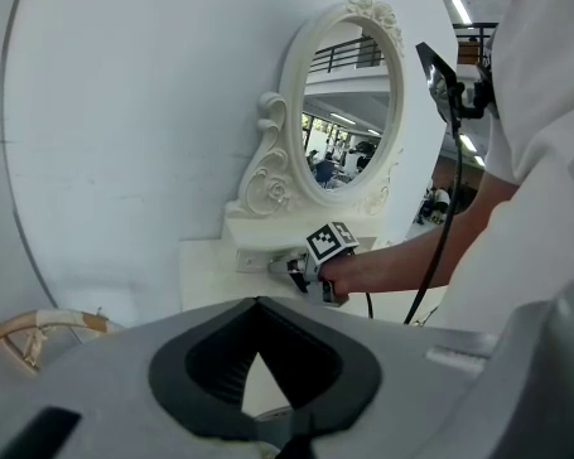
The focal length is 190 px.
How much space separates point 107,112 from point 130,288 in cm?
54.5

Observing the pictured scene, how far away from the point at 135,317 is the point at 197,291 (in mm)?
471

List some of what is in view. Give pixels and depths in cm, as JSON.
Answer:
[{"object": "table", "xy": [220, 267], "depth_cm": 46.2}]

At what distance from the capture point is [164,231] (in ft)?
1.541

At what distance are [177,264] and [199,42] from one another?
24.59 inches

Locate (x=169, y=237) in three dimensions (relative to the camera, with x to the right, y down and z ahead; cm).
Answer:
(-33.7, 3.0, 48.6)

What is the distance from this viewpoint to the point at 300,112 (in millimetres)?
432

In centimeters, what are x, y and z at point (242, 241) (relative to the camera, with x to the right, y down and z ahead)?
(-10.2, 2.9, 43.7)

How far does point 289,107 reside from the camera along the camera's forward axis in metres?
0.412

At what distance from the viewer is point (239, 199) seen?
1.669 ft

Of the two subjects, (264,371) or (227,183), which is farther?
(227,183)

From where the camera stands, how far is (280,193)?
0.521 metres

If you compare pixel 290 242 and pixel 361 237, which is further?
pixel 361 237

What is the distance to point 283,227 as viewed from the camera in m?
0.549

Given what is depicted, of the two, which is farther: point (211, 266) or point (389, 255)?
point (211, 266)

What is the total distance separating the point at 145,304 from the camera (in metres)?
0.557

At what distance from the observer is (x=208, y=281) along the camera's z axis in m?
0.413

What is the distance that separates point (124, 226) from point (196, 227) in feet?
0.682
